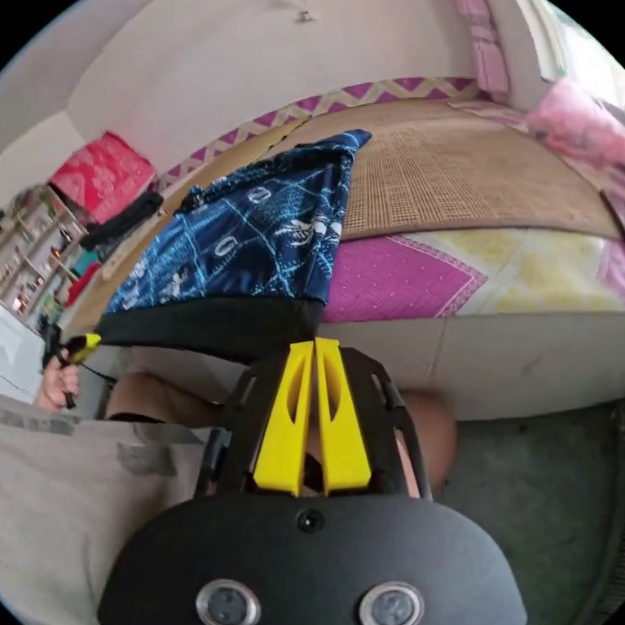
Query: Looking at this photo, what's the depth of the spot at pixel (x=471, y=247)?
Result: ~40.4 cm
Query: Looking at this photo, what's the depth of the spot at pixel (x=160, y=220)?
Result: ~148.1 cm
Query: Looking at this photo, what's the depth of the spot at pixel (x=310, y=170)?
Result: ~83.4 cm
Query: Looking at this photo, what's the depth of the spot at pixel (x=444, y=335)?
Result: ~39.1 cm
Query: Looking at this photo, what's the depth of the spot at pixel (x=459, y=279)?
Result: ~37.3 cm
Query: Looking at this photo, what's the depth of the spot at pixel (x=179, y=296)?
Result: ~62.3 cm
